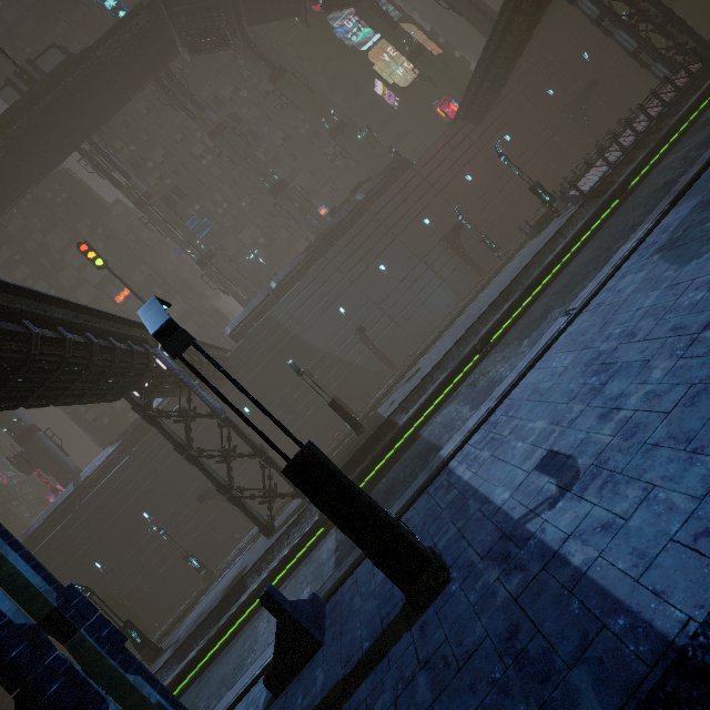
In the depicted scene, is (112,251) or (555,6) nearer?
(555,6)

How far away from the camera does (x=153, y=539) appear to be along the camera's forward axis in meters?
30.1

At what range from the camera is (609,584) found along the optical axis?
2895 mm

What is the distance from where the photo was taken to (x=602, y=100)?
35.0 m

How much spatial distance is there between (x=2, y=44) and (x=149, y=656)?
67082 mm

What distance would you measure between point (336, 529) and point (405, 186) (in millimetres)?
30637

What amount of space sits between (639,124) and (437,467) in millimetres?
23268

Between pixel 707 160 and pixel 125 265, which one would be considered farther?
pixel 125 265

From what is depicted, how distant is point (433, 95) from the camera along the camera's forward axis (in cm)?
4544

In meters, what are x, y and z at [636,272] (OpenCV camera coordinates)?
(5.48, -1.61, 6.92)

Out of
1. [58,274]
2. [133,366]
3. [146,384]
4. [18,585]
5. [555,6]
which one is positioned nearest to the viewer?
[18,585]

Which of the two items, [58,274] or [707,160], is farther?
[58,274]

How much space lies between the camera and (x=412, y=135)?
4806 cm

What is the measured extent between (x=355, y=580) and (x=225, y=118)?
5424cm

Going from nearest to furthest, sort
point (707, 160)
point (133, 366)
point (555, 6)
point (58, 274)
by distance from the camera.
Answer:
point (707, 160), point (133, 366), point (555, 6), point (58, 274)

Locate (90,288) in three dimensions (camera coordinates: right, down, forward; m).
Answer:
(-32.05, -8.00, 43.00)

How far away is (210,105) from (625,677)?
58333 mm

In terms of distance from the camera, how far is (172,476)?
30766 millimetres

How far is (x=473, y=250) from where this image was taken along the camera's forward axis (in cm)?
3344

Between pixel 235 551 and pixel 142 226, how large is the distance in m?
48.7

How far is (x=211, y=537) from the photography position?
100ft

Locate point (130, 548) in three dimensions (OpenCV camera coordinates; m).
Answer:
(-19.08, 16.44, 30.16)

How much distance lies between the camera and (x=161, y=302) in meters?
5.50
